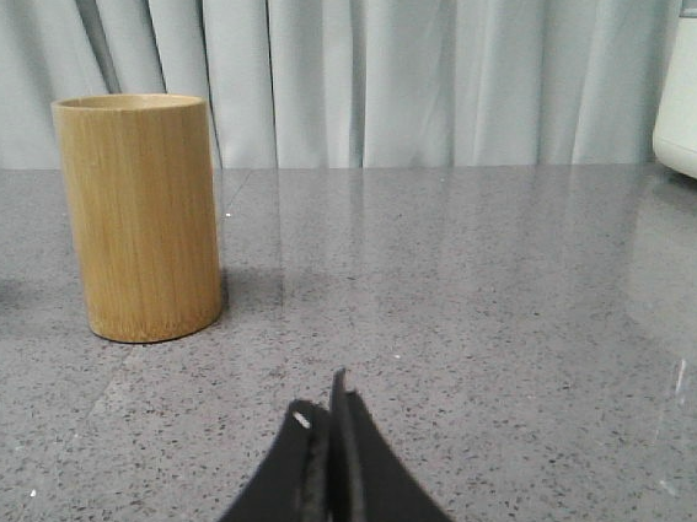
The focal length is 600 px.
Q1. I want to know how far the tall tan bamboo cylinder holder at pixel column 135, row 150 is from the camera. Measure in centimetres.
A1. 30.6cm

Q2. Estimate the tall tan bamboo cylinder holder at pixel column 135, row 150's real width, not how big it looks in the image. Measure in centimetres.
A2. 7.7cm

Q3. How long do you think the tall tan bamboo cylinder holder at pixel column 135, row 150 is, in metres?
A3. 0.148m

